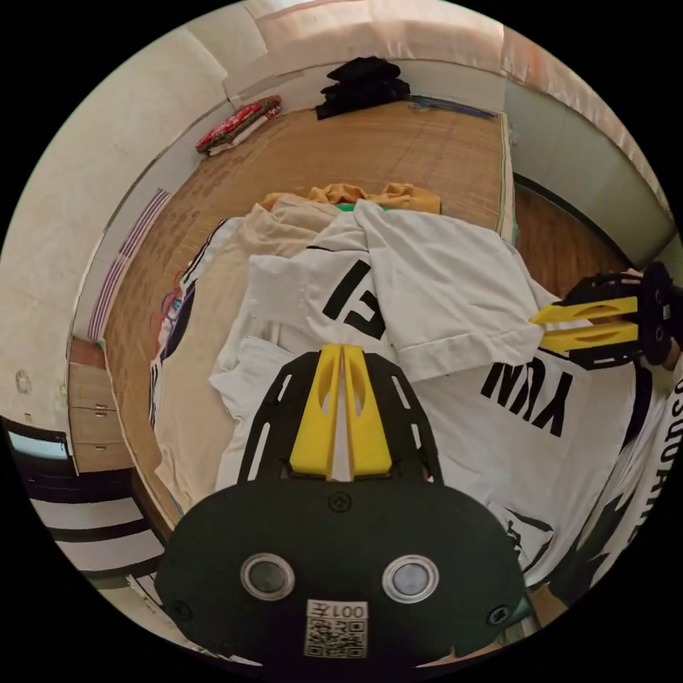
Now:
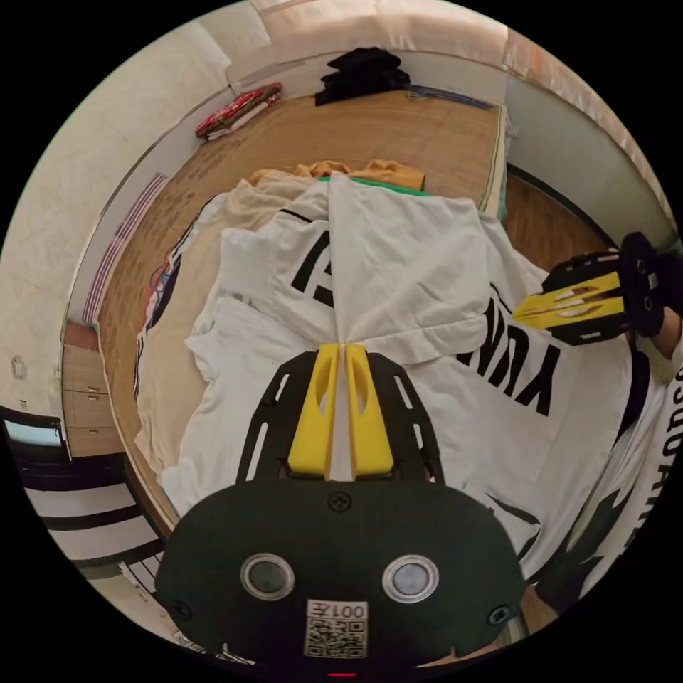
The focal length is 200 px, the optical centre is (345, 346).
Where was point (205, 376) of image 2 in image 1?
[234, 414]
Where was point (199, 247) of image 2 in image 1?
[214, 276]
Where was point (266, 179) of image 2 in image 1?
[281, 204]
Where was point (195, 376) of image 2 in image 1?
[222, 414]
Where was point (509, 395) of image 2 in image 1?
[527, 420]
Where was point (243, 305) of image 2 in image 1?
[271, 346]
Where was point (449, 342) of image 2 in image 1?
[478, 380]
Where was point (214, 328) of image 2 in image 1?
[240, 365]
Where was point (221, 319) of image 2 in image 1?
[247, 360]
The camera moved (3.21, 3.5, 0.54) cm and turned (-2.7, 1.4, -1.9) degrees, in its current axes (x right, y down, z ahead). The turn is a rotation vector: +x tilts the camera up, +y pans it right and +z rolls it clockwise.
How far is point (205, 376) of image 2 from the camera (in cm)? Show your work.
Same point in image 1: (234, 414)
Lens distortion: too large to triangulate
Estimated depth: about 23.5 cm
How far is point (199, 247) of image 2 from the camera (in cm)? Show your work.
Same point in image 1: (214, 276)
Lens distortion: too large to triangulate
Estimated depth: about 28.4 cm
